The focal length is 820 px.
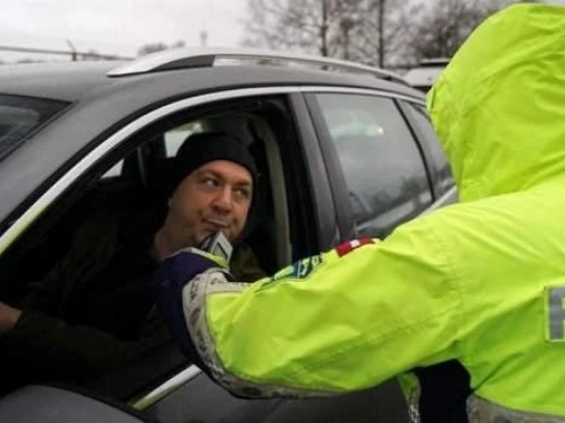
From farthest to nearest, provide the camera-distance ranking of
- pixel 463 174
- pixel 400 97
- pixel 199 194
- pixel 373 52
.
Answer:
pixel 373 52 → pixel 400 97 → pixel 199 194 → pixel 463 174

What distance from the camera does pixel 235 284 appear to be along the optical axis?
4.85ft

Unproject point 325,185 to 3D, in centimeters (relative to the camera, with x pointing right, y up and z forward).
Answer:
(12, 8, 237)

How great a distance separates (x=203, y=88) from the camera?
6.33ft

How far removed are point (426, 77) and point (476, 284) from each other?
10758 millimetres

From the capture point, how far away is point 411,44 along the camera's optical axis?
114 ft

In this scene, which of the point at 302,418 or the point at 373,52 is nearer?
the point at 302,418

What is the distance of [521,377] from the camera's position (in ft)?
4.22

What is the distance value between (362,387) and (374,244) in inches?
9.2

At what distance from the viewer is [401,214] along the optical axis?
9.98 feet

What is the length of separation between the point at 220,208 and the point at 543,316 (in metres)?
1.13

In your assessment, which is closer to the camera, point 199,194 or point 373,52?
point 199,194

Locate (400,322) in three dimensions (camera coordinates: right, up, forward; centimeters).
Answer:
(18, -17, 126)

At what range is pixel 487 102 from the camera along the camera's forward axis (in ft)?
4.63

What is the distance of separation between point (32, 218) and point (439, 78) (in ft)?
2.62

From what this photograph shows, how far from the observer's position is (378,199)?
112 inches

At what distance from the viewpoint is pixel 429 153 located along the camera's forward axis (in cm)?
360

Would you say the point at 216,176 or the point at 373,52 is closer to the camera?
the point at 216,176

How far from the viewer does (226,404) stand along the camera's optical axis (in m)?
1.73

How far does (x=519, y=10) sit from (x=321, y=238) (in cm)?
102

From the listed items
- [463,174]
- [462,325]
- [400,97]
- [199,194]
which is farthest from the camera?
[400,97]

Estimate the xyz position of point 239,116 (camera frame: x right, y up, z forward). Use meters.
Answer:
(-0.12, 0.27, 2.35)

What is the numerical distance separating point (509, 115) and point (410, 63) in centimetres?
3272
